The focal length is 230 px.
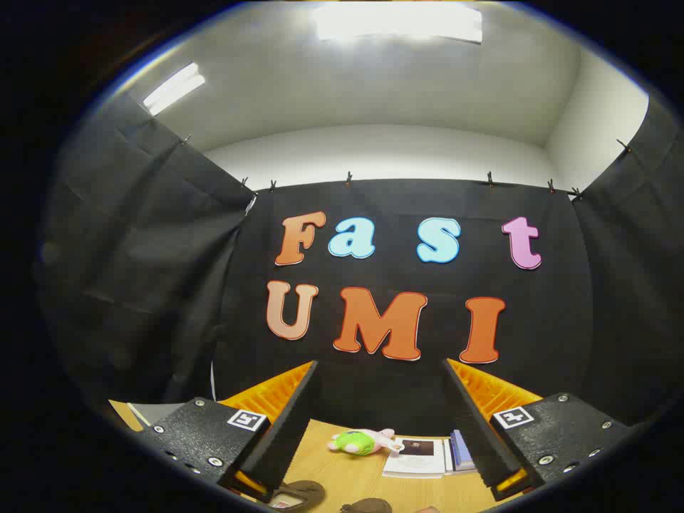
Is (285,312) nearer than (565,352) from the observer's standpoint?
No

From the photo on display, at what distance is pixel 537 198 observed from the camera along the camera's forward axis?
885mm

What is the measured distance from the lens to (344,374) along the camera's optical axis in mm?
850

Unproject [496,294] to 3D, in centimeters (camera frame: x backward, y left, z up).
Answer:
(-77.4, -61.2, -17.3)

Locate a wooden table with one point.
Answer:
(348, 477)

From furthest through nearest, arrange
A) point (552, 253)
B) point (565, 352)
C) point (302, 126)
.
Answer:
point (302, 126)
point (552, 253)
point (565, 352)

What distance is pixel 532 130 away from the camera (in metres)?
1.570

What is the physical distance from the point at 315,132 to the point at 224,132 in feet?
4.630

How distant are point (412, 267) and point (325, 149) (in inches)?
77.86

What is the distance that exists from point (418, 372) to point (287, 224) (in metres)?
1.138

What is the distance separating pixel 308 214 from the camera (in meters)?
1.363

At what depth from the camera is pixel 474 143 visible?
1.889 m

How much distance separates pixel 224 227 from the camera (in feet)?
4.557

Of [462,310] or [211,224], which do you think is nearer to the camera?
[462,310]

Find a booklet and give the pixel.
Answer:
(417, 456)

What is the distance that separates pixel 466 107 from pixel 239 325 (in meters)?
2.916

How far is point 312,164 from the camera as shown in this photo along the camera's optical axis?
2226mm

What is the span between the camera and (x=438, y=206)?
1.075 metres

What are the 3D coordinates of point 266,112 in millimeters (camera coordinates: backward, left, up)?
(-2267, 1037, 2039)
